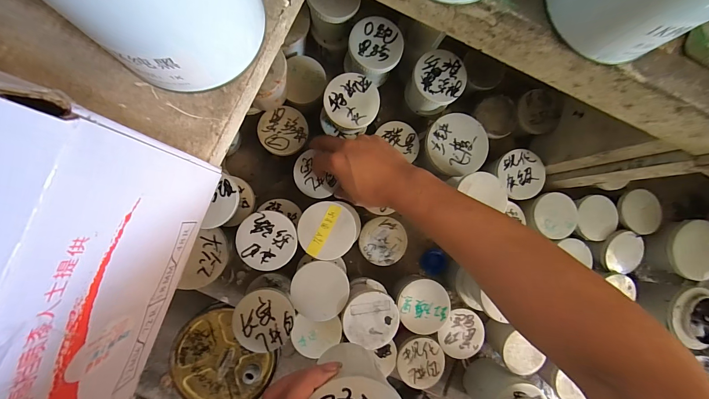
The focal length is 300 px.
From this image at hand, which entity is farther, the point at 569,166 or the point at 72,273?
the point at 569,166

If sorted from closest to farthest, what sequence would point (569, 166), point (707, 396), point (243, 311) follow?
point (707, 396) → point (243, 311) → point (569, 166)

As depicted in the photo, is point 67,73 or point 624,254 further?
point 624,254

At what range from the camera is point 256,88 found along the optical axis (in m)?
0.239

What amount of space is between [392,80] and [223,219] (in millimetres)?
361

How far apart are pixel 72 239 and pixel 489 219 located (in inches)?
11.18

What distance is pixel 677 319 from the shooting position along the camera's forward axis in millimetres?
470

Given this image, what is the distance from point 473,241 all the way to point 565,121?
1.093 feet

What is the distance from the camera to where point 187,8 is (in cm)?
14.9

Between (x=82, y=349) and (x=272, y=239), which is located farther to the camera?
(x=272, y=239)

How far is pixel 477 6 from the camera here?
24.6 cm

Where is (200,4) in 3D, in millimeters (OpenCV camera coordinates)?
(-79, -99, 156)

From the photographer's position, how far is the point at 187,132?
216 millimetres

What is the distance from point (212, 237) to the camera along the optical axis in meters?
0.410

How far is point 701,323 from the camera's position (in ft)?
1.550

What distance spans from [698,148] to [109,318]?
475mm

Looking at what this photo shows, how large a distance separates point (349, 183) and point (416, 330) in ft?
0.810

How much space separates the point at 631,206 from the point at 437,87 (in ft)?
1.226

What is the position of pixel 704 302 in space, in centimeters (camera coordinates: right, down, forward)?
(54.9, 16.1, 47.8)

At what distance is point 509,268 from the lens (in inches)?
10.26

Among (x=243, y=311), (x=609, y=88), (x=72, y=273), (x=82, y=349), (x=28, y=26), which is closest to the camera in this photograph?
(x=72, y=273)

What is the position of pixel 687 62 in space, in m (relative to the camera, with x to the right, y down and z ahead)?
(0.270, -0.111, 0.248)

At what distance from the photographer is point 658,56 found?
9.72 inches
